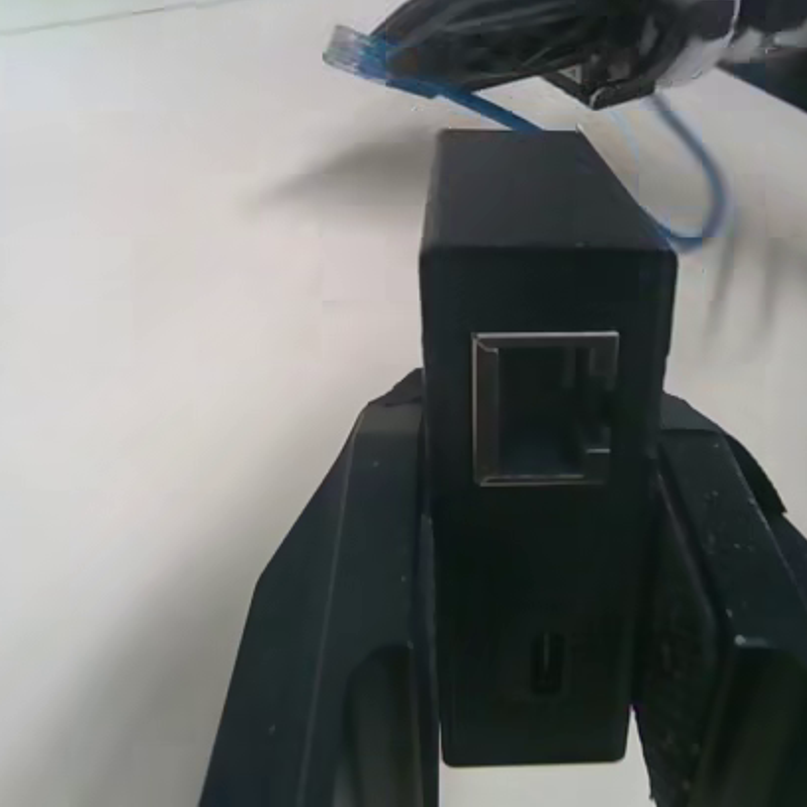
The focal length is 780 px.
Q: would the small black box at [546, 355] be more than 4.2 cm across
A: no
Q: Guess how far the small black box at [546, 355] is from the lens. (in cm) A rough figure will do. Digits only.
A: 7
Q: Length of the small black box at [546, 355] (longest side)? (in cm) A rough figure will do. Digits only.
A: 7
